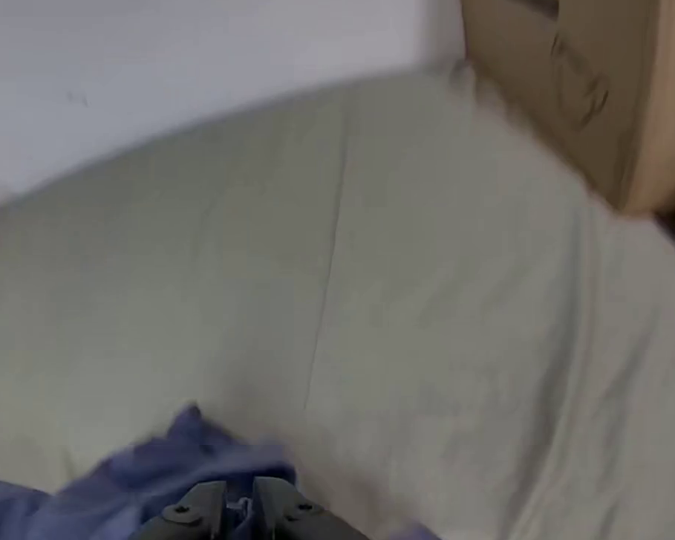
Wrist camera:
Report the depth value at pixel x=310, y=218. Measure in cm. I'd estimate 57 centimeters.
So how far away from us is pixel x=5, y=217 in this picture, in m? About 0.88 meters.
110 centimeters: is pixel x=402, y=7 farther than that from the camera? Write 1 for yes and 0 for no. 0
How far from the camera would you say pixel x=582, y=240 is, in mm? I'd say 467 millimeters.
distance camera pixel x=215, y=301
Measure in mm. Somewhere near 495 millimeters.
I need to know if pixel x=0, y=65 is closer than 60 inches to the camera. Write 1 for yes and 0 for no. 1
